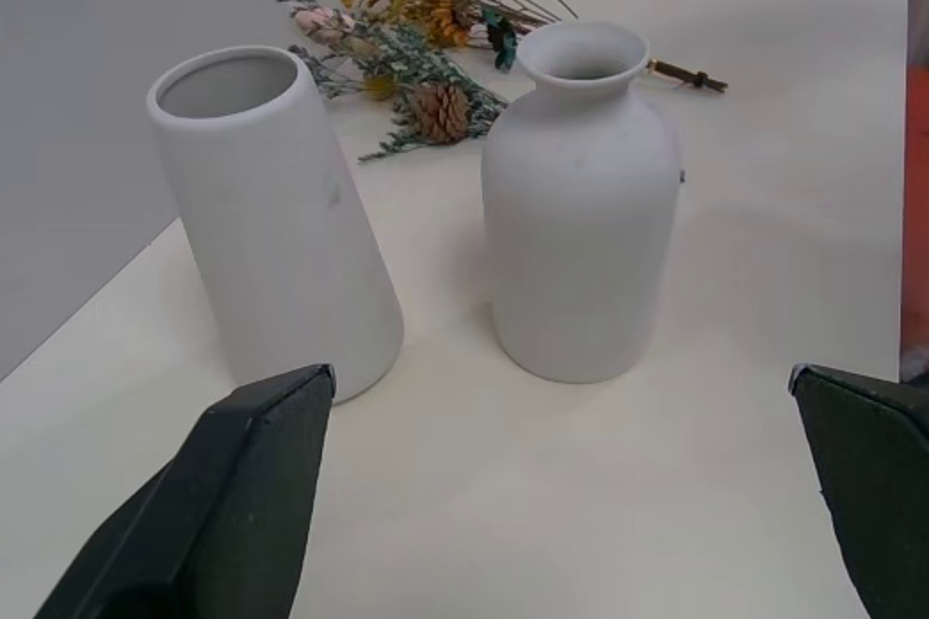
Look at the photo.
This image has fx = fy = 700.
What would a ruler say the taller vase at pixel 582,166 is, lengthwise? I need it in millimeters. 144 millimeters
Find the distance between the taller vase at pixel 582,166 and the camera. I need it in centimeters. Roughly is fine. 24 centimeters
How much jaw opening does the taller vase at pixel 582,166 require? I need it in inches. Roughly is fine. 3 inches
